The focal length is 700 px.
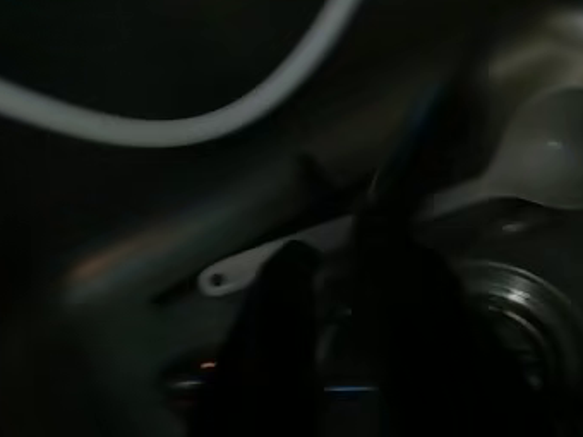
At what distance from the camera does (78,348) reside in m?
0.329

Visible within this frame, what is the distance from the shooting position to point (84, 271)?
0.341 meters

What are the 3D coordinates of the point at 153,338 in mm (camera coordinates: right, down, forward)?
(-65, 56, 331)

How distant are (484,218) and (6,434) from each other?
248mm

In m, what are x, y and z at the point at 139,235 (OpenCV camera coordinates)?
(-0.075, 0.008, 0.344)

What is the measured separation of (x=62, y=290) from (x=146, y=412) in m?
0.071

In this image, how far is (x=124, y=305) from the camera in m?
0.336

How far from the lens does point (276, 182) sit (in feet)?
1.220

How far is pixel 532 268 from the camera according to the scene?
0.369 metres

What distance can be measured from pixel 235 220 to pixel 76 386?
0.109 meters

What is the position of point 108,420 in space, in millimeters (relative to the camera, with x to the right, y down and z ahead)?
(-82, 91, 319)

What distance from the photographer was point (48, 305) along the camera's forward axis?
333 millimetres

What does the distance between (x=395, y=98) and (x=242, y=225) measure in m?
0.118

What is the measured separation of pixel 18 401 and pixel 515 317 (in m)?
0.236

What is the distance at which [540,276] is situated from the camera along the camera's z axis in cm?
36.9

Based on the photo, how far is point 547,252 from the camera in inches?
14.83

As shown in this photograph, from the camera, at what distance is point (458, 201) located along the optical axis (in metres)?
0.359

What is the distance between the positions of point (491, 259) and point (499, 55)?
0.137 metres
